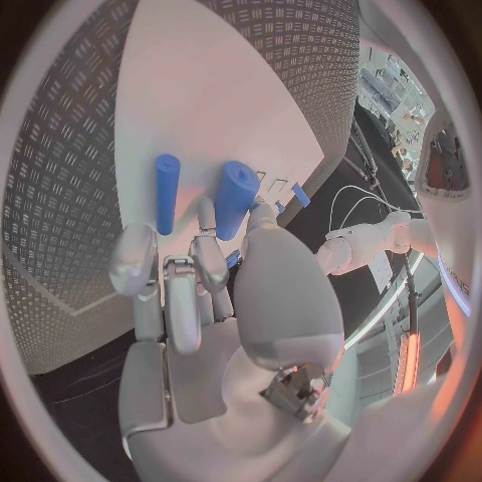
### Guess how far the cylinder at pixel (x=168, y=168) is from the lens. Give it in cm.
6.4 cm.

